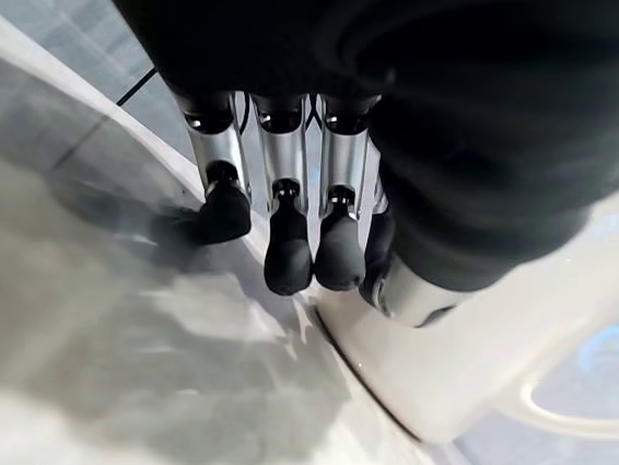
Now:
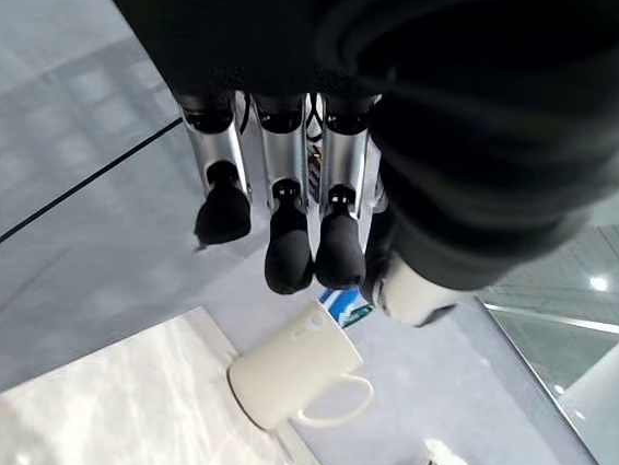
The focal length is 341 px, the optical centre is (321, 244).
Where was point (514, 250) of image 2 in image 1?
on the gripper
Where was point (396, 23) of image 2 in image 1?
on the gripper
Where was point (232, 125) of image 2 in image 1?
on the gripper
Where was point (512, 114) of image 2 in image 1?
on the gripper
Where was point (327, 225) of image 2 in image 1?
on the gripper
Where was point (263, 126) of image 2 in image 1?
on the gripper
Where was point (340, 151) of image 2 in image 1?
moved
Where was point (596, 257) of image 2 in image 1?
out of view
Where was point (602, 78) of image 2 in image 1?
on the gripper
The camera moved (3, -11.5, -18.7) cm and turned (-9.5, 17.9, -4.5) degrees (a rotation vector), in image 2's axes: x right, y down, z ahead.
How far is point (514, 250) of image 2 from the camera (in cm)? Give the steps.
In image 1: it moves with the camera, so can't triangulate
Depth ≈ 7.3 cm
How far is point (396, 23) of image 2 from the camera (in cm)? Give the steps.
In image 1: it moves with the camera, so can't triangulate
Depth ≈ 4.7 cm
